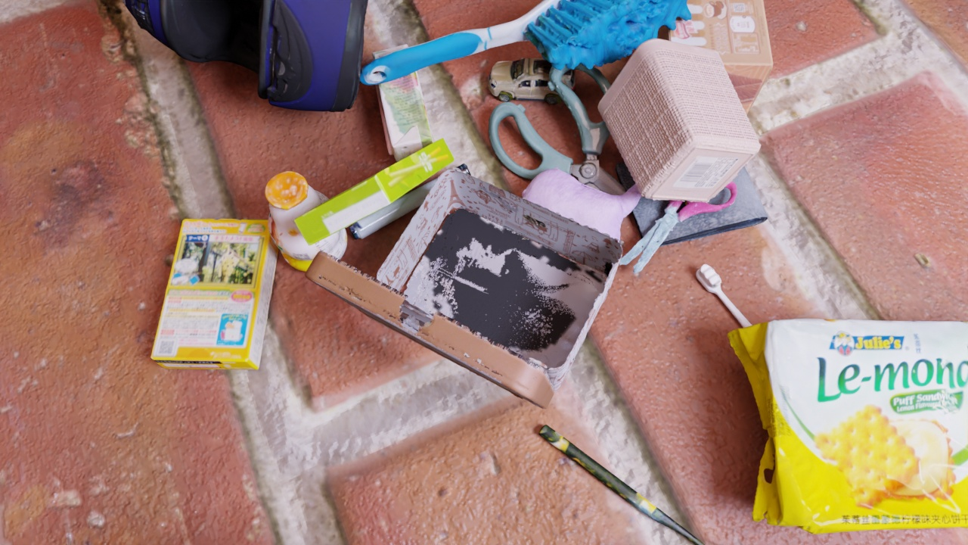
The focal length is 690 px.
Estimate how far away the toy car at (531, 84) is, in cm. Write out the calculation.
Edges: (488, 78), (574, 83)
Real size ≈ 8.8 cm
Size in the image = √((574 − 488)² + (83 − 78)²) = 86 px
Distance = focal length × real size / size in the image = 690 × 8.8 / 86 = 70.6 cm
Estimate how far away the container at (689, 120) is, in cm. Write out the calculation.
Edges: (640, 44), (715, 195)
Real size ≈ 14.7 cm
Size in the image = √((715 − 640)² + (195 − 44)²) = 169 px
Distance = focal length × real size / size in the image = 690 × 14.7 / 169 = 60.0 cm
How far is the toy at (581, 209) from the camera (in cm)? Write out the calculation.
Edges: (536, 175), (629, 213)
Real size ≈ 9.3 cm
Size in the image = √((629 − 536)² + (213 − 175)²) = 100 px
Distance = focal length × real size / size in the image = 690 × 9.3 / 100 = 64.2 cm
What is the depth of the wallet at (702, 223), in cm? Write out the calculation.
Edges: (632, 211), (767, 217)
Real size ≈ 12.9 cm
Size in the image = √((767 − 632)² + (217 − 211)²) = 135 px
Distance = focal length × real size / size in the image = 690 × 12.9 / 135 = 65.9 cm
